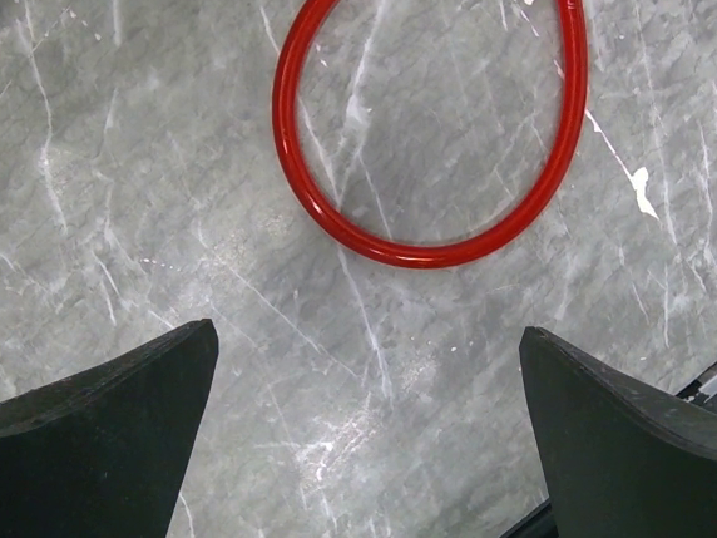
**Work out how far point (246,398) is from the camera's viewpoint.**
about 31.7 cm

**In the actual world, point (1,262) is how far from point (3,390)?**
about 7.1 cm

**does point (3,390) sit further than 50 cm away from the lens
Yes or no?**
no

